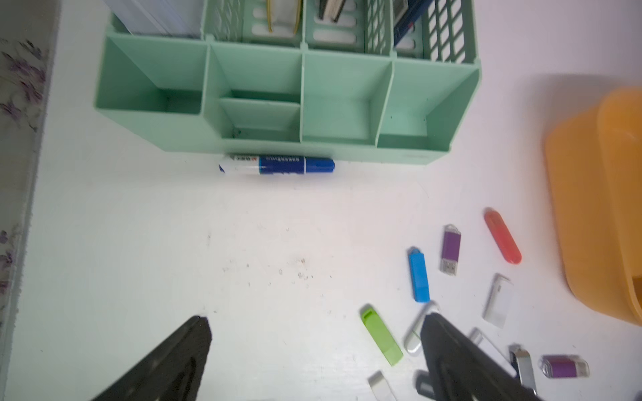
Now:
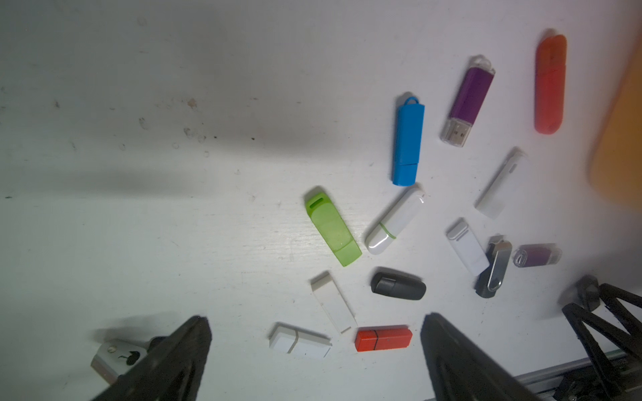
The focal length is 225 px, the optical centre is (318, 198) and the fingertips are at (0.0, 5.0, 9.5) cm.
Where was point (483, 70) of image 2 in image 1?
[453, 232]
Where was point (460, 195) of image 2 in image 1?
[468, 309]
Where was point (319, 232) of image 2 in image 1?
[371, 336]
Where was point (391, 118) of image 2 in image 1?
[406, 261]
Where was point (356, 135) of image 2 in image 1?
[386, 271]
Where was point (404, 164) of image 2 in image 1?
[420, 288]
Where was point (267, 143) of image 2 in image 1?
[338, 278]
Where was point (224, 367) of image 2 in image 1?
out of view
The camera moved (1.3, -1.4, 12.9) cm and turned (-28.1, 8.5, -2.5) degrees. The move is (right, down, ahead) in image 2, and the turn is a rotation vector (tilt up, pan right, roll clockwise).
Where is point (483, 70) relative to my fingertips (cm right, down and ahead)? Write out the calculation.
Same point in image 1: (453, 232)
Lens distortion: small
With the camera's turn undone = (453, 232) rotated by (28.1, -8.5, 2.5) degrees = (416, 125)
Disparity in x = 416 - 483 = -67 px
Pixels from centre = 416 - 318 = 98 px
Depth = (focal length * move right - pixels from centre * move ahead) / disparity = (225 * 1.3 - 98 * 12.9) / (-67) = (292.5 - 1264.2) / (-67) = -971.7 / (-67) = 14.5 cm
Right of the camera: about 10.7 cm
Down from the camera: about -7.8 cm
Offset = (right, down, depth) - fingertips = (10.7, -7.8, 14.5) - (0.0, 5.0, 9.5) = (10.7, -12.8, 5.0) cm
Between the fingers? no
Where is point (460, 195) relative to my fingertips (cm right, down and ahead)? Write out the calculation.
Same point in image 1: (468, 309)
Lens distortion: small
With the camera's turn undone = (468, 309) rotated by (28.1, -8.5, 2.5) degrees = (410, 192)
Disparity in x = 410 - 460 = -50 px
Pixels from centre = 410 - 318 = 92 px
Depth = (focal length * move right - pixels from centre * move ahead) / disparity = (225 * 1.3 - 92 * 12.9) / (-50) = (292.5 - 1186.8) / (-50) = -894.3 / (-50) = 17.9 cm
Right of the camera = (x - centre x) * depth / focal length = (460 - 318) * 17.9 / 225 = 11.3 cm
Down from the camera = (y - centre y) * depth / focal length = (195 - 198) * 17.9 / 225 = -0.2 cm
Offset = (right, down, depth) - fingertips = (11.3, -0.2, 17.9) - (0.0, 5.0, 9.5) = (11.3, -5.2, 8.4) cm
Between the fingers? no
